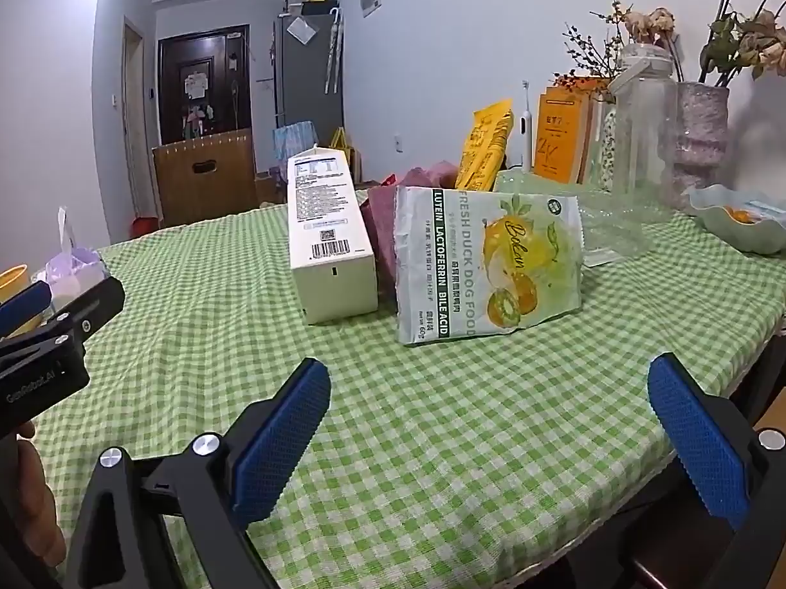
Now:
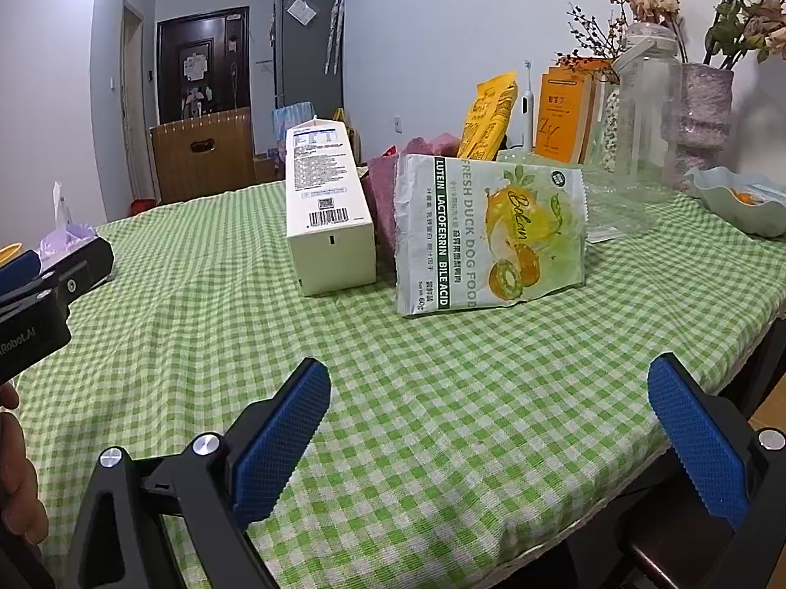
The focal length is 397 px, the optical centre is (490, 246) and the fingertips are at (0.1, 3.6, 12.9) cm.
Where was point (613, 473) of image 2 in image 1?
[607, 495]
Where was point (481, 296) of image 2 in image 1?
[480, 324]
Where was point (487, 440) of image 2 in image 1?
[486, 466]
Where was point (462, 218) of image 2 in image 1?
[460, 249]
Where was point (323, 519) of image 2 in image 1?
[331, 541]
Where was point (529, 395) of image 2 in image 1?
[525, 421]
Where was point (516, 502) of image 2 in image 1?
[513, 524]
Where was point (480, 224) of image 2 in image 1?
[478, 254]
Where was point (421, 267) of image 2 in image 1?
[421, 297]
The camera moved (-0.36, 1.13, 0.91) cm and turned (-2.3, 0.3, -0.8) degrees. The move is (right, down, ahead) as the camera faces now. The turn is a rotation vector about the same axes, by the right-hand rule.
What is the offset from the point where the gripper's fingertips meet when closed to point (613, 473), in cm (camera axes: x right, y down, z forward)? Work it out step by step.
In image 1: (607, 495)
Lens distortion: large, but it has little effect on this depth
With the camera's turn undone = (607, 495) rotated by (2.3, -0.3, 0.8) degrees = (599, 475)
Parallax in x = 599 − 613 = -14 px
Pixels from centre = 599 − 490 = 109 px
Depth = (focal length × move right − pixels from centre × move ahead) ÷ parallax = (397 × (-0.36) − 109 × 0.91) ÷ (-14) = (-142.92 − 99.19) ÷ (-14) = -242.11 ÷ (-14) = 17.3 cm
Right of the camera ≈ 6.4 cm
Down from the camera ≈ 11.7 cm
From the fingertips = (right, down, depth) − fingertips = (6.4, 11.7, 17.3) − (0.1, 3.6, 12.9) = (6.3, 8.1, 4.4) cm
Between the fingers? no
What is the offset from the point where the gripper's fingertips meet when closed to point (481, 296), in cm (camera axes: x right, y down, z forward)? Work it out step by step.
In image 1: (480, 324)
Lens distortion: too large to triangulate
Estimated depth ≈ 31.4 cm
Right of the camera = (x − centre x) × depth ÷ focal length = (481 − 490) × 31.4 ÷ 397 = -0.7 cm
Down from the camera = (y − centre y) × depth ÷ focal length = (296 − 246) × 31.4 ÷ 397 = 4.0 cm
From the fingertips = (right, down, depth) − fingertips = (-0.7, 4.0, 31.4) − (0.1, 3.6, 12.9) = (-0.8, 0.4, 18.5) cm
Between the fingers? no
